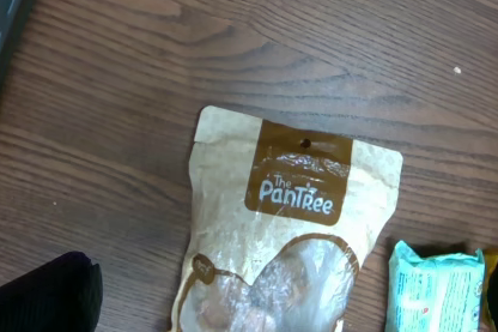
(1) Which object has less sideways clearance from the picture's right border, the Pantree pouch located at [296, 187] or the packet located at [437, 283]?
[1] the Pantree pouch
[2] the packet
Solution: [2]
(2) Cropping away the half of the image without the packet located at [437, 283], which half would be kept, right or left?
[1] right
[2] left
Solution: [1]
